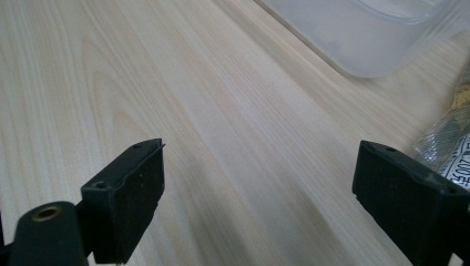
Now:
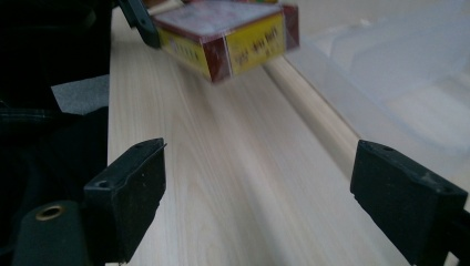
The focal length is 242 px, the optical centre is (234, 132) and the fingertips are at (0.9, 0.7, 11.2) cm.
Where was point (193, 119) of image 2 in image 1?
[110, 40]
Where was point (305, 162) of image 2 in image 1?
[253, 74]
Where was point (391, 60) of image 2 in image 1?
out of view
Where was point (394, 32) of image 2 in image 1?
out of view
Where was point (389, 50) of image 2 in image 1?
out of view
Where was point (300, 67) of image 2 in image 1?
out of view
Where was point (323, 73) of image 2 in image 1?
out of view
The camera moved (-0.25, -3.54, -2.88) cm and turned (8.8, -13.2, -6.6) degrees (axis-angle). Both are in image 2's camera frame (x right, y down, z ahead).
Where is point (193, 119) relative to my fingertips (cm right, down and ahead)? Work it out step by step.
Match in image 1: (110, 40)
Lens distortion: small
With the camera's turn undone = (110, 40) rotated by (-8.8, 13.2, 6.6) degrees = (185, 77)
Shift in y = 77 - 119 = -42 px
Pixels from centre = 77 - 132 = -55 px
Depth = (focal length · move down - pixels from centre · move ahead) / shift = (242 · (-3.54) - (-55) · (-2.88)) / (-42) = (-856.68 - 158.4) / (-42) = -1015.08 / (-42) = 24.2 cm
Right of the camera = (x - centre x) · depth / focal length = (193 - 234) · 24.2 / 242 = -4.1 cm
Down from the camera = (y - centre y) · depth / focal length = (119 - 132) · 24.2 / 242 = -1.3 cm
Offset = (right, down, depth) - fingertips = (-4.1, -1.3, 24.2) - (0.9, 0.7, 11.2) = (-5.0, -2.0, 13.0) cm
If I closed now, would that point be between the fingertips? no
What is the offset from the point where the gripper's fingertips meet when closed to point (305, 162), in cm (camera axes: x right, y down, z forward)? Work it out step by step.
Match in image 1: (253, 74)
Lens distortion: small
With the camera's turn undone = (253, 74) rotated by (-8.8, 13.2, 6.6) degrees = (315, 116)
Shift in y = 116 - 162 = -46 px
Pixels from centre = 116 - 132 = -16 px
Depth = (focal length · move down - pixels from centre · move ahead) / shift = (242 · (-3.54) - (-16) · (-2.88)) / (-46) = (-856.68 - 46.08) / (-46) = -902.76 / (-46) = 19.6 cm
Right of the camera = (x - centre x) · depth / focal length = (305 - 234) · 19.6 / 242 = 5.8 cm
Down from the camera = (y - centre y) · depth / focal length = (162 - 132) · 19.6 / 242 = 2.4 cm
Offset = (right, down, depth) - fingertips = (5.8, 2.4, 19.6) - (0.9, 0.7, 11.2) = (4.9, 1.7, 8.4) cm
If I closed now, would that point be between the fingertips? no
